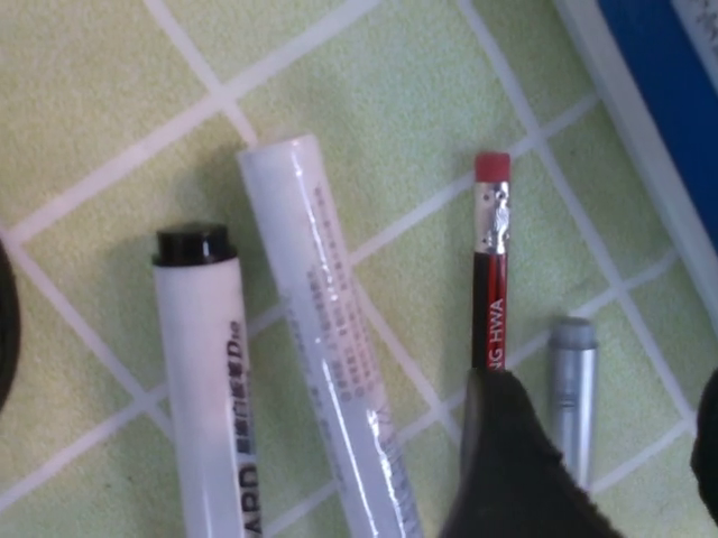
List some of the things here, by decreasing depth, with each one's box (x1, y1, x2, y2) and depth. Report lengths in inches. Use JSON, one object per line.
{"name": "grey pen", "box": [549, 317, 598, 490], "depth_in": 5.7}
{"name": "pencil with red eraser", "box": [471, 152, 510, 370], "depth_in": 5.2}
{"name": "white tube", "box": [238, 136, 423, 538], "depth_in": 4.6}
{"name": "black round object", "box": [154, 222, 237, 267], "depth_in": 4.6}
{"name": "white tube", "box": [154, 224, 261, 538], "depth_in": 4.6}

